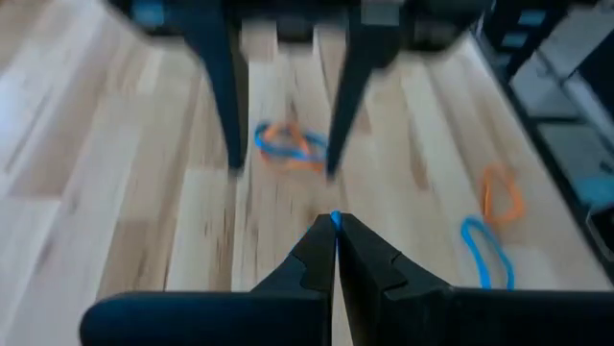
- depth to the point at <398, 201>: 27.7 centimeters
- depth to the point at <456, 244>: 26.1 centimeters
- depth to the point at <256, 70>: 34.3 centimeters
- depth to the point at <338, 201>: 26.9 centimeters
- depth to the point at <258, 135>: 29.2 centimeters
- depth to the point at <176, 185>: 25.6 centimeters
